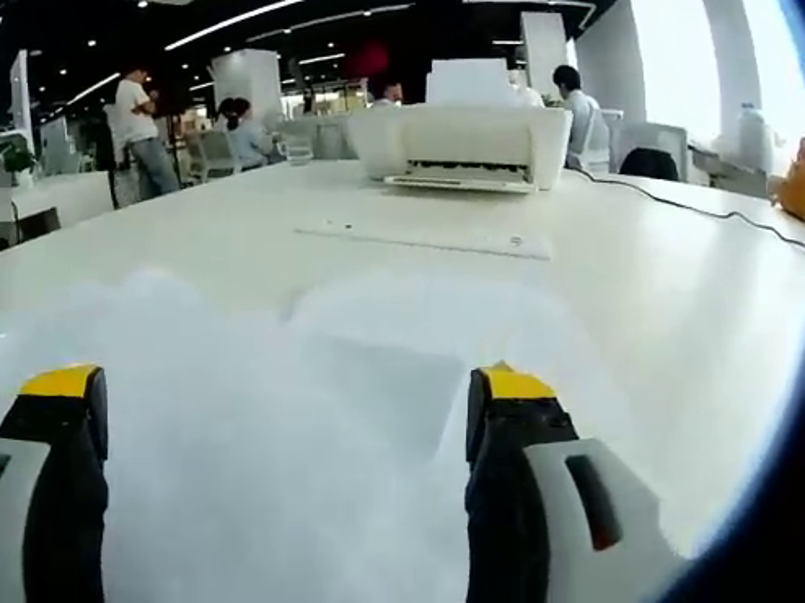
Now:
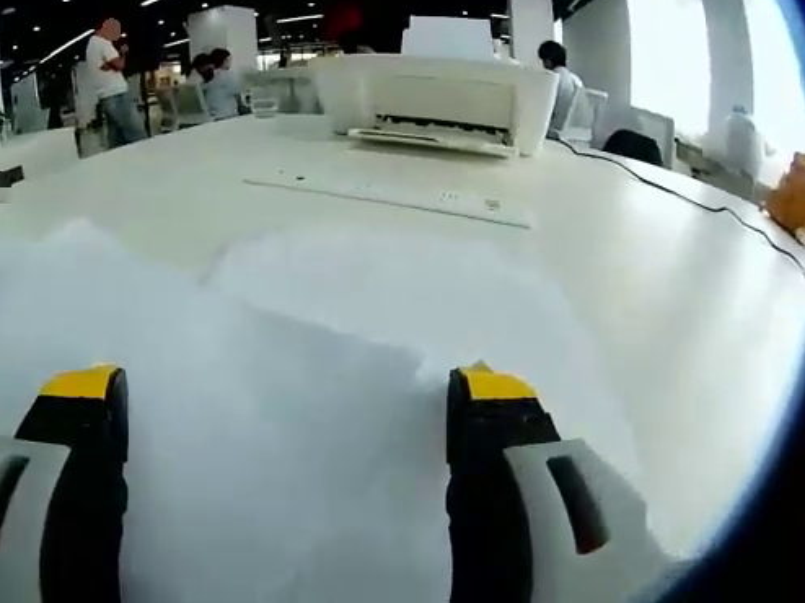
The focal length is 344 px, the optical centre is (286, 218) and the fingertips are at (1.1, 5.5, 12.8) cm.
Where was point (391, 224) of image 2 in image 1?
[432, 264]
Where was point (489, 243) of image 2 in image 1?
[515, 277]
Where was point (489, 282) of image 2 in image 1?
[516, 307]
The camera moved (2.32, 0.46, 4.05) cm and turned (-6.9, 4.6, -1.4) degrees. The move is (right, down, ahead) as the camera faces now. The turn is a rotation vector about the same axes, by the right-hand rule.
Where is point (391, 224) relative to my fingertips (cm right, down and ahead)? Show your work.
In image 1: (432, 264)
Lens distortion: small
With the camera's turn undone = (432, 264) rotated by (6.9, -4.6, 1.4) degrees = (399, 225)
Disparity in x = 399 − 391 = 8 px, too small to triangulate
Depth ≈ 25.8 cm
Right of the camera ≈ 8.2 cm
Down from the camera ≈ 0.4 cm
From the fingertips = (right, down, depth) − fingertips = (8.2, 0.4, 25.8) − (1.1, 5.5, 12.8) = (7.1, -5.1, 13.0) cm
Between the fingers? no
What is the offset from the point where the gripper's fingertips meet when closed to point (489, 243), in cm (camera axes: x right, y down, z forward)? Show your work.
In image 1: (515, 277)
Lens distortion: too large to triangulate
Depth ≈ 21.6 cm
Right of the camera ≈ 14.7 cm
Down from the camera ≈ 1.8 cm
From the fingertips = (right, down, depth) − fingertips = (14.7, 1.8, 21.6) − (1.1, 5.5, 12.8) = (13.6, -3.7, 8.8) cm
Between the fingers? no
